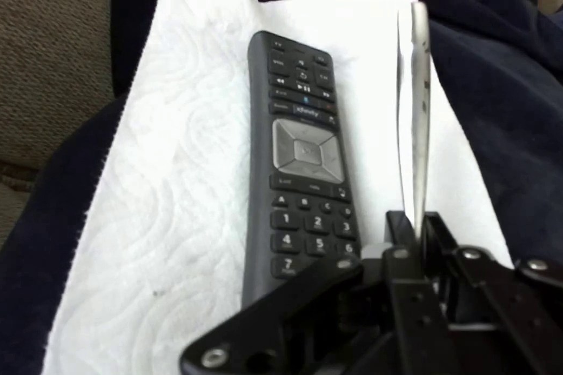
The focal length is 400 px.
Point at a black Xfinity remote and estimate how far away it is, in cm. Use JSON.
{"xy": [303, 220], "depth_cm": 16.6}
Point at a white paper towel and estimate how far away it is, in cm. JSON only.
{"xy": [154, 284], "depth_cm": 15.1}
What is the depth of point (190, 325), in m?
0.150
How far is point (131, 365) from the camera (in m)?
0.136
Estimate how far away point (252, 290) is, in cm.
14.8
